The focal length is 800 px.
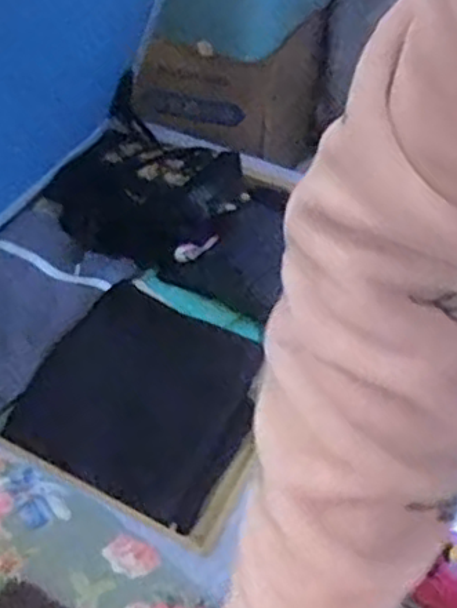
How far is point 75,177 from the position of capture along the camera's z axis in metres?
1.237

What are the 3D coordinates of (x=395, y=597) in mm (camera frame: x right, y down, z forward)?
(70, 123, 369)

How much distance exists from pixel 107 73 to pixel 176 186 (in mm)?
202

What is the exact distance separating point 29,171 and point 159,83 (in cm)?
28.9

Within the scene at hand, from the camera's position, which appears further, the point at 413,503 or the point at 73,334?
the point at 73,334

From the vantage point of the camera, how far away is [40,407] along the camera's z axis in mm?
1036

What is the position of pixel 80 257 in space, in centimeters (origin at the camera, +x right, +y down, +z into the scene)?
(-21.4, -6.7, 115.2)

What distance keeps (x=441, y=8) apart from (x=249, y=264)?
3.049ft

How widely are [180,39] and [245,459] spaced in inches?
26.78

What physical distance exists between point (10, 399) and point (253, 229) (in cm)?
44.3

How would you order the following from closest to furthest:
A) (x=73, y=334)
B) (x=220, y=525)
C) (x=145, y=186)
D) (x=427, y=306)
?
(x=427, y=306) → (x=220, y=525) → (x=73, y=334) → (x=145, y=186)

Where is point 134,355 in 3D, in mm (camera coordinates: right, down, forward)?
(-129, 69, 1106)

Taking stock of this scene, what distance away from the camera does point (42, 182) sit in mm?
1198

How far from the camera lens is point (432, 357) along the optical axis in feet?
1.159

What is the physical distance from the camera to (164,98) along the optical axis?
4.357 feet

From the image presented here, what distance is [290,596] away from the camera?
1.144ft

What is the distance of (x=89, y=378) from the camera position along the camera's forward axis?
1.072 m

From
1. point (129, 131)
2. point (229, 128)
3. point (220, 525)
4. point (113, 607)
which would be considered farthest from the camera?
point (229, 128)

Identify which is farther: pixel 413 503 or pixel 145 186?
pixel 145 186

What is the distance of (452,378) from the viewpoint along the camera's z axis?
0.356 metres

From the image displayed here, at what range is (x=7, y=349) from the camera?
3.305ft

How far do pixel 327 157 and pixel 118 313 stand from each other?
76.5cm

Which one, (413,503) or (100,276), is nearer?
(413,503)
